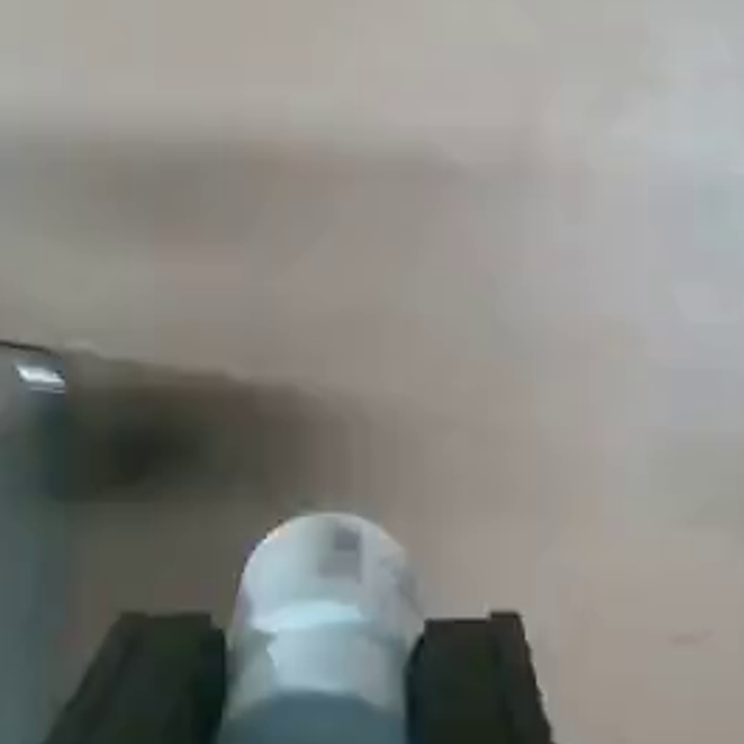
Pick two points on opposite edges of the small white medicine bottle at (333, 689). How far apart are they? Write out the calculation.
Actual size ≈ 2.1 cm
Edges: (228, 681), (404, 696)
Apparent size = √((404 − 228)² + (696 − 681)²) = 177 px
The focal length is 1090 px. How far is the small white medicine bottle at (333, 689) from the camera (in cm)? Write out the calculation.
Distance from the camera = focal length × actual size / apparent size = 1090 × 2.1 / 177 = 12.9 cm
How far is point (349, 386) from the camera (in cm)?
32.2
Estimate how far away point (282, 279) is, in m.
0.318
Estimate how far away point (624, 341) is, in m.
0.317
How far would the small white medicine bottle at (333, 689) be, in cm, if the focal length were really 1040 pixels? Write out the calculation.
Distance from the camera = focal length × actual size / apparent size = 1040 × 2.1 / 177 = 12.3 cm
